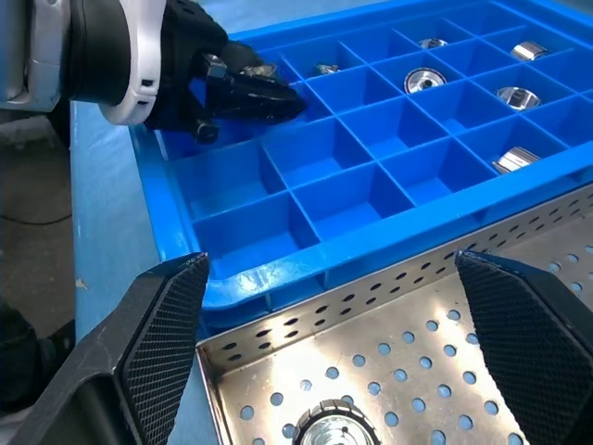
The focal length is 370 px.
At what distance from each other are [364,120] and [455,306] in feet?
0.457

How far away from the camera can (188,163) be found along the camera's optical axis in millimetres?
233

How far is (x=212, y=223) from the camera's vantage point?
8.17 inches

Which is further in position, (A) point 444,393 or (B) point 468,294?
(A) point 444,393

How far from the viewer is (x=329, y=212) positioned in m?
0.239

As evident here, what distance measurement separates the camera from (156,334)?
0.224ft

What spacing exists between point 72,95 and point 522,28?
343 mm

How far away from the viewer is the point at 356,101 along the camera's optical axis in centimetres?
29.8

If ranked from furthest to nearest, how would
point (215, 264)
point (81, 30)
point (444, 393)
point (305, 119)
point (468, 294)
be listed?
point (305, 119) > point (215, 264) > point (444, 393) > point (81, 30) > point (468, 294)

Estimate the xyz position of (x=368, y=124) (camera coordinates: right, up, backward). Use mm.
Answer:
(56, 70, -267)

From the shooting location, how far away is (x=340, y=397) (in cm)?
18.2

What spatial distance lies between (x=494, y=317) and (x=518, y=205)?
0.444 ft

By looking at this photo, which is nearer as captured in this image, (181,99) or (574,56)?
(181,99)

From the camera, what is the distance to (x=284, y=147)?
25.3cm

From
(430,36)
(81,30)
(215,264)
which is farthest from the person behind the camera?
(430,36)

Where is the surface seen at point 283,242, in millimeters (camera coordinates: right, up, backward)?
(-5, -13, -230)

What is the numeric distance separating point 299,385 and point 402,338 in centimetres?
6.1

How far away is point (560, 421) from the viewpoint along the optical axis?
6.4cm

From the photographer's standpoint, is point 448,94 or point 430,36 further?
point 430,36

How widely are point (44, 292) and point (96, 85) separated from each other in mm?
1062

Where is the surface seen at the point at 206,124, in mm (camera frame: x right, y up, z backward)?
(-44, 50, -191)

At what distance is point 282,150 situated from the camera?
0.831 feet

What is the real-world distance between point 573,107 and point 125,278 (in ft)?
1.056
